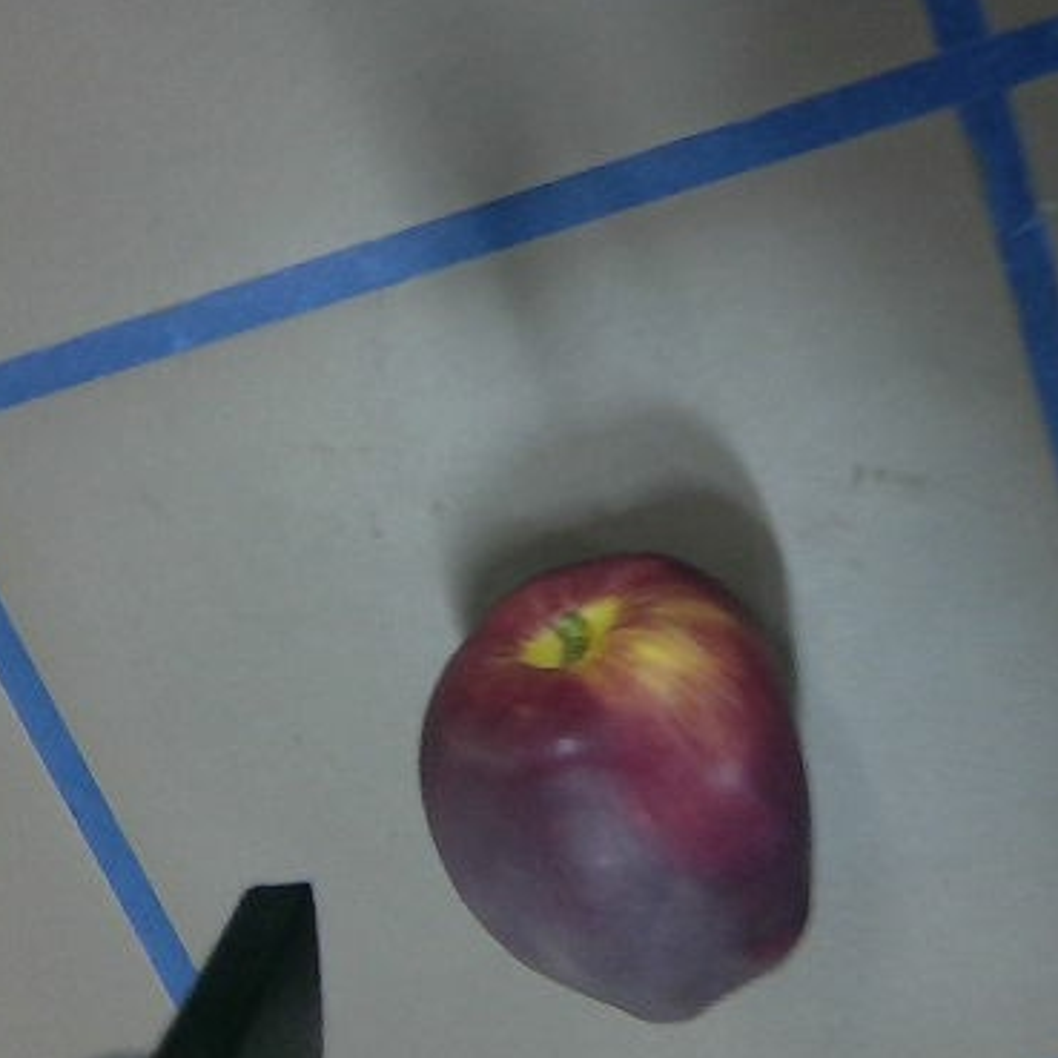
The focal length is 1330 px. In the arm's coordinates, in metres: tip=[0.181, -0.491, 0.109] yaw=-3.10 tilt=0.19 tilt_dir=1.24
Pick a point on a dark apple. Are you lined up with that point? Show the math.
Dark apple: pixel (615, 789)
Spot straight below the gripper: (714, 528)
Gap right in the image: about -0.018 m
Gap up in the image: about -0.027 m
Image right, in the arm's axes = (cos(yaw), sin(yaw)) = (cos(-3.10), sin(-3.10)) = (-0.999, -0.042)
Image up, in the arm's axes = (-sin(yaw), cos(yaw)) = (0.042, -0.999)
Move = gap right * image right + gap up * image up = -0.018 * (-0.999, -0.042) + (-0.027) * (0.042, -0.999) = (0.017, 0.028) m
Goal = tip + move = (0.181, -0.491) + (0.017, 0.028) = (0.198, -0.463) m
Distance to move = sqrt(0.017^2 + 0.028^2) = 0.033 m
Lined up (within 0.02 m)? 0.033 >= 0.02, so no
